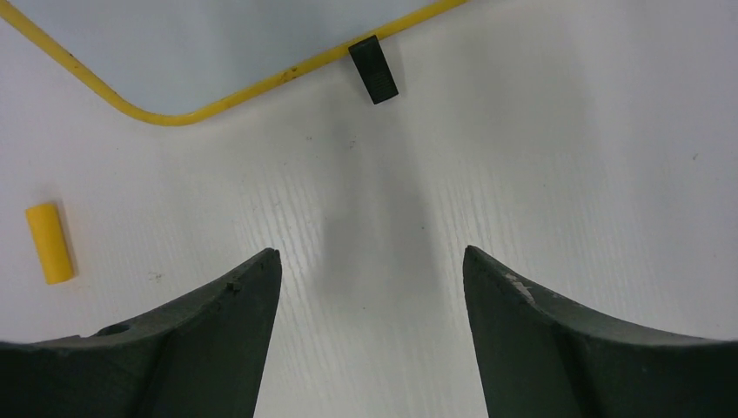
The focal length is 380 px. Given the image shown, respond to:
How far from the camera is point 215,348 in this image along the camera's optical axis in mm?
88

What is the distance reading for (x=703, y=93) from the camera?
189mm

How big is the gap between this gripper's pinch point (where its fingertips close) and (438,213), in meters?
0.062

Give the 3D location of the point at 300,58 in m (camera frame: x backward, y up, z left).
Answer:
(-0.192, 0.078, 0.038)

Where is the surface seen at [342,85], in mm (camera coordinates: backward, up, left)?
(-193, 64, 17)

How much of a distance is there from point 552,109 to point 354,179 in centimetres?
10.8

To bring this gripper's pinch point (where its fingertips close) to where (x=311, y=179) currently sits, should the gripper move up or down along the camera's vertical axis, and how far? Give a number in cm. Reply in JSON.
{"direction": "up", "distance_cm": 3.4}

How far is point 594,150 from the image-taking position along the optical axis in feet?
0.632

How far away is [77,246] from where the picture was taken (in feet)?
0.664

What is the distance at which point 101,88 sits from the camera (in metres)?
0.196

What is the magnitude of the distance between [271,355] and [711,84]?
26.9cm

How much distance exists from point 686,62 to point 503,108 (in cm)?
9.4

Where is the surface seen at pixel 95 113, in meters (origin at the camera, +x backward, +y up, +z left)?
(-0.197, 0.051, 0.148)

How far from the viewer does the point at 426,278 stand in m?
0.200

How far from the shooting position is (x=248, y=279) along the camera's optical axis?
0.110 metres

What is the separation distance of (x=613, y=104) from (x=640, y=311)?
4.33 inches

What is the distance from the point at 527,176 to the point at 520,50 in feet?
0.210

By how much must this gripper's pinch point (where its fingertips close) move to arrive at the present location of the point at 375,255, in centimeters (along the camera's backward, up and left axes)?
(-5.0, -0.5, -0.2)

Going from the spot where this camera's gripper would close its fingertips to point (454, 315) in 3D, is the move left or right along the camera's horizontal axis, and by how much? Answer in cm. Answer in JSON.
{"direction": "right", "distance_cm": 4.5}

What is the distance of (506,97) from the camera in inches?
7.55

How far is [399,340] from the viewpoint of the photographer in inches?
7.98

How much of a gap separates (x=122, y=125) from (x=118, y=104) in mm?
11
